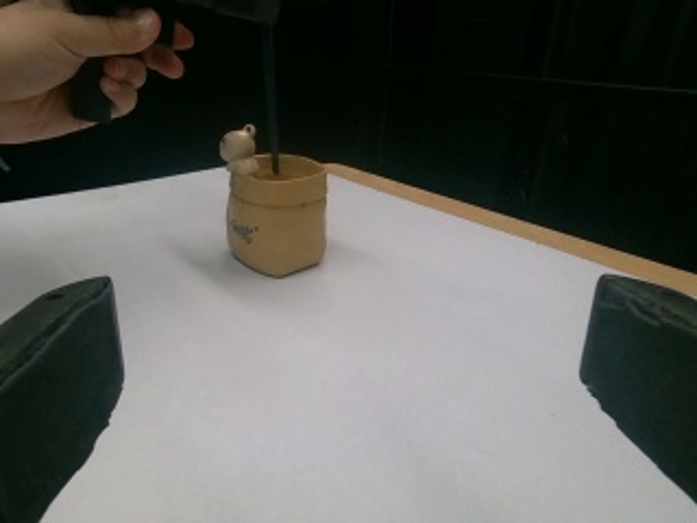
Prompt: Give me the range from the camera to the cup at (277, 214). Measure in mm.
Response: 341 millimeters

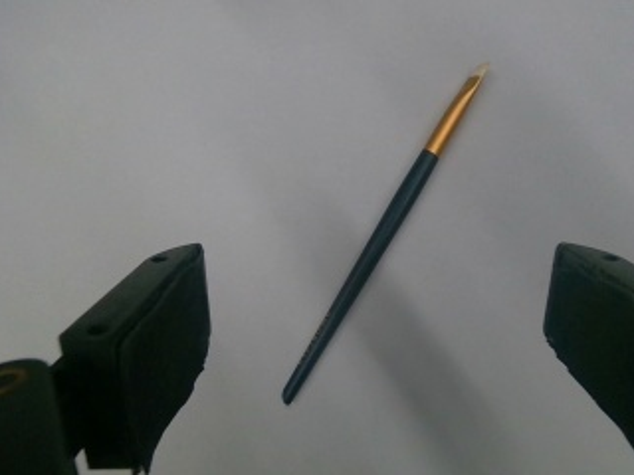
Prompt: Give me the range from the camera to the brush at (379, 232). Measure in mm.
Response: 167 millimeters

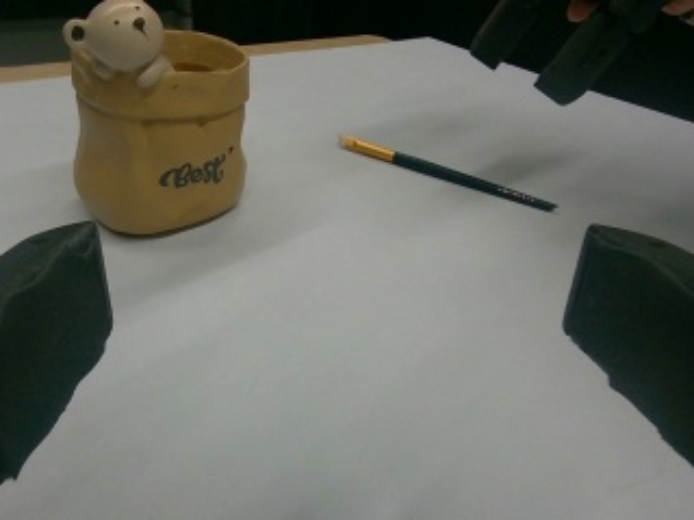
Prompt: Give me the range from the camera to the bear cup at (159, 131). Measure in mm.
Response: 191 millimeters

